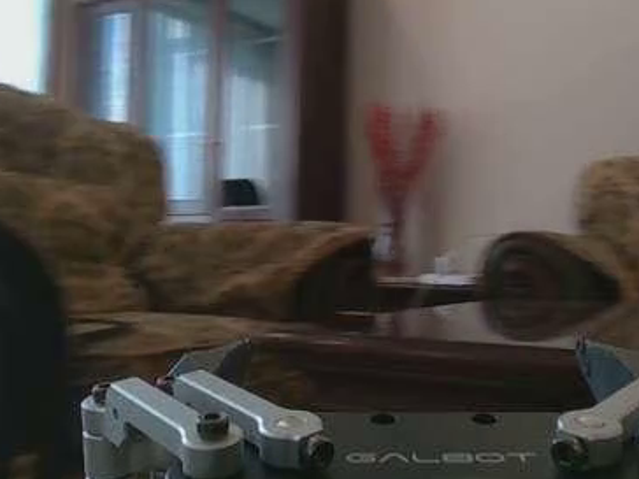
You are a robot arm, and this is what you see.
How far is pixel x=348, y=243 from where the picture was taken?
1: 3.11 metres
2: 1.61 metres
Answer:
2: 1.61 metres
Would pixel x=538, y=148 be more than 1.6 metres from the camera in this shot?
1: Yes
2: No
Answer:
1: Yes
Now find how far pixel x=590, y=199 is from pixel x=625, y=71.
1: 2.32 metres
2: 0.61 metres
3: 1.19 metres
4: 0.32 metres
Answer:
2: 0.61 metres
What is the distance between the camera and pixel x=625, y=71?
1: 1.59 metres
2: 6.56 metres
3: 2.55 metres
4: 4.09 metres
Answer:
3: 2.55 metres
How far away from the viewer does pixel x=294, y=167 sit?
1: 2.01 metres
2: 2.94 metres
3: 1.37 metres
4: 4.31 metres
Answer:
2: 2.94 metres
